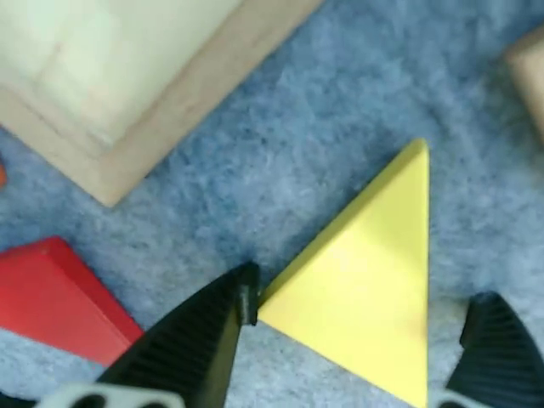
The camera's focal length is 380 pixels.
(1) What distance is there between the wooden tray at pixel [196, 102] and the yellow triangle at pixel [374, 256], in cm?
Solution: 5.5 centimetres
(2) I need to know which of the wooden tray at pixel [196, 102] and the red triangle at pixel [51, 297] is farther from the camera.
Solution: the red triangle
(3) Give me the depth of the yellow triangle at pixel [374, 256]. (Unit: cm)
Solution: 9.5 centimetres
(4) Compute the depth of the surface at [63, 300] in camera coordinates. (Unit: cm)
Solution: 11.7 centimetres
